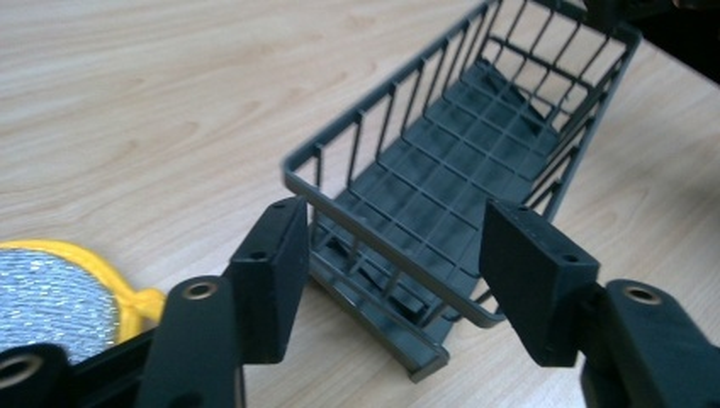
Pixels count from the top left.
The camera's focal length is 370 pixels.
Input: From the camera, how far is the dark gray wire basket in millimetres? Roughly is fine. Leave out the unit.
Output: 293
